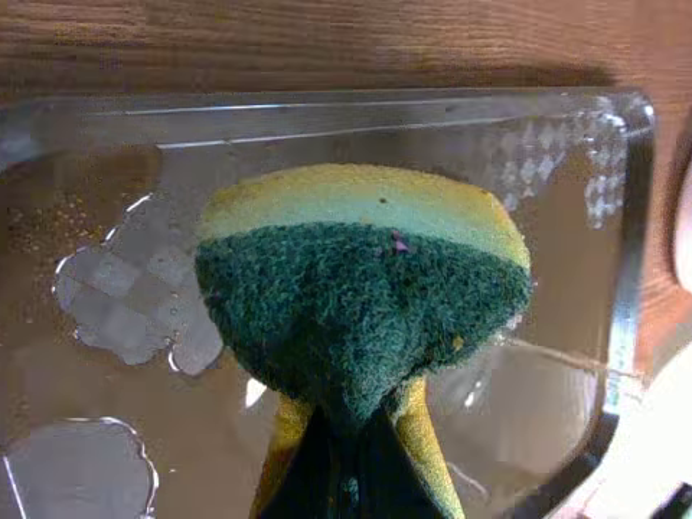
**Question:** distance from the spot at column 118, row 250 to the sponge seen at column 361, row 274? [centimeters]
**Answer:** 10.5

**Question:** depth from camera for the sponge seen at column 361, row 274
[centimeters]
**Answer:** 7.9

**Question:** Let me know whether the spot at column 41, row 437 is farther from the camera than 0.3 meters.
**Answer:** No.

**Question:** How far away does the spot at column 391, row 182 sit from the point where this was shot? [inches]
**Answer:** 3.5

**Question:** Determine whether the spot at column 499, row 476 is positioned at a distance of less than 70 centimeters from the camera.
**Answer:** Yes.

